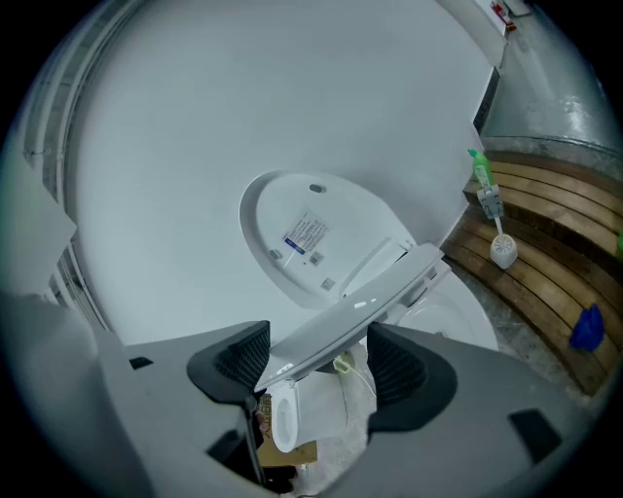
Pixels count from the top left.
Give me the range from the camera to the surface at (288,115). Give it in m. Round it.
Approximately 0.40 m.

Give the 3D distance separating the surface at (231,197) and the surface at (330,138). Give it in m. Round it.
approx 0.41 m

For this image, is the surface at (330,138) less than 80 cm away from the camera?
Yep.

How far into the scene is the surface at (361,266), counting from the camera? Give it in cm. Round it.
It's about 52 cm away.

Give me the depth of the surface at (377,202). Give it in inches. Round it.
It's roughly 15 in from the lens.

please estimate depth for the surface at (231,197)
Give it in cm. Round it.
Its depth is about 48 cm.

